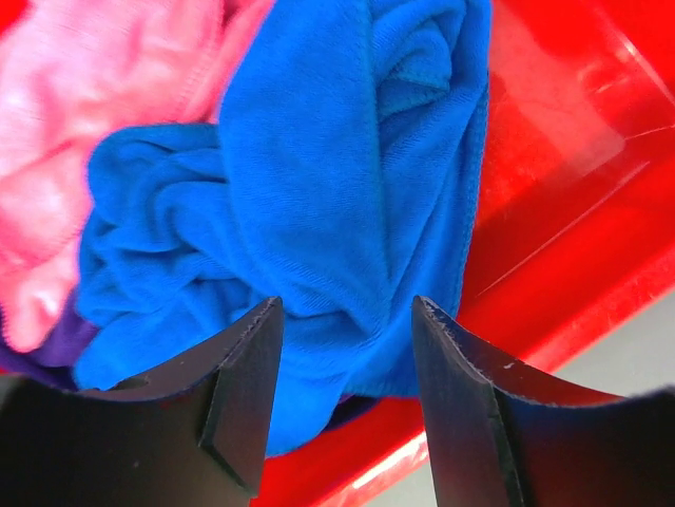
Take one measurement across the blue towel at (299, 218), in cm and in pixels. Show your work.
Physical span ≈ 18.9 cm
Endpoints: (92, 196), (469, 237)
Apparent span = √((469 − 92)² + (237 − 196)²) = 379 px
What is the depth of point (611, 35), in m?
0.207
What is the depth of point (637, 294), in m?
0.154
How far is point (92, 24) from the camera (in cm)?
19.2
